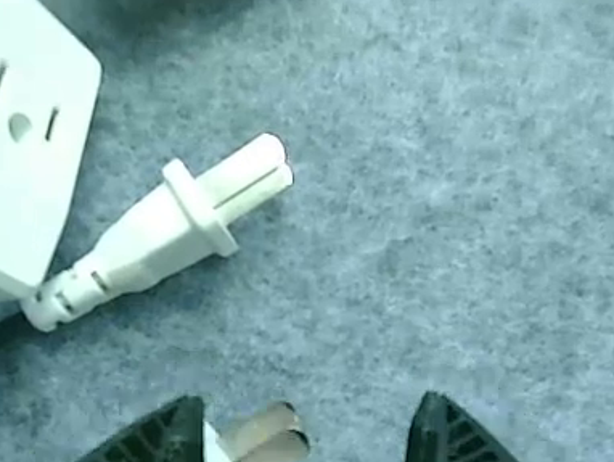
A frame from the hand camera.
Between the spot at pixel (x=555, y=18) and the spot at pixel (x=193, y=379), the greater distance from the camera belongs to the spot at pixel (x=555, y=18).
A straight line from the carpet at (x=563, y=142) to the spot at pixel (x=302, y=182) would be 5.3 cm long.
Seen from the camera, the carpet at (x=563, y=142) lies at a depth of 15.1 cm.
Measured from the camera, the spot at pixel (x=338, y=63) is 14.6 cm away.
